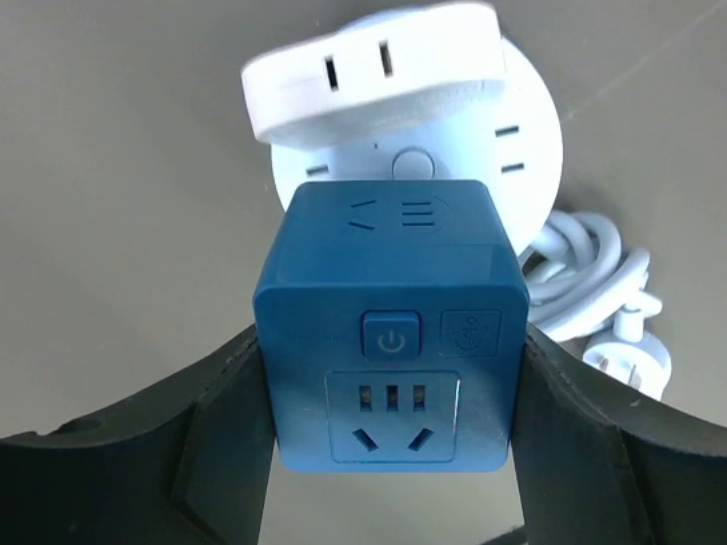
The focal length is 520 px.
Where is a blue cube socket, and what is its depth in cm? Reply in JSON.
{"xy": [392, 297], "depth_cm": 10.7}
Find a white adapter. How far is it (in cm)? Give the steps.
Location: (407, 70)
Edge pixels: (248, 109), (501, 46)
Span in pixels = √((501 - 248)² + (109 - 46)²) = 261 px
Real span ≈ 6.2 cm
Depth = focal length · real span / span in pixels = 520 · 6.2 / 261 = 12.4 cm
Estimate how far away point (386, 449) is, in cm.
12.5
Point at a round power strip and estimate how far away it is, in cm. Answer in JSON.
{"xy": [506, 146], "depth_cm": 17.4}
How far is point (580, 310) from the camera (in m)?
0.19
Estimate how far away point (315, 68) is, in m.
0.12
